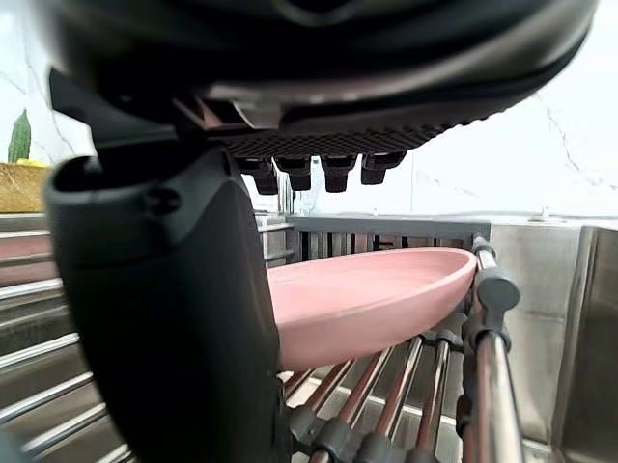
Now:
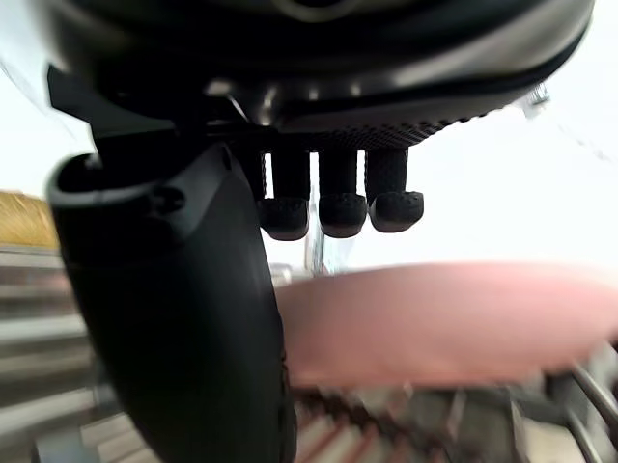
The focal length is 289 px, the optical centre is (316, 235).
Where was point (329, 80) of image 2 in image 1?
on the gripper
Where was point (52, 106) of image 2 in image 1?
on the gripper
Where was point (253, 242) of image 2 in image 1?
on the gripper
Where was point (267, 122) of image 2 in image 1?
on the gripper
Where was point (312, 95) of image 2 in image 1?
on the gripper
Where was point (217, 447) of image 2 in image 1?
on the gripper
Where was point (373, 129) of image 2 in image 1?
on the gripper
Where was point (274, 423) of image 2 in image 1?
on the gripper
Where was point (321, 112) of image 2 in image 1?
on the gripper
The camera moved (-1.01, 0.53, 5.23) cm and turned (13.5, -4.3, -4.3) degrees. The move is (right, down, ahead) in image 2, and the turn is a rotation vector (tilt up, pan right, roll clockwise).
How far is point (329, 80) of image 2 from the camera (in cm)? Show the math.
In image 1: it moves with the camera, so can't triangulate
Depth by eye ~ 5.0 cm
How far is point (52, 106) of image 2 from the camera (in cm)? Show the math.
In image 1: it moves with the camera, so can't triangulate
Depth by eye ~ 5.0 cm
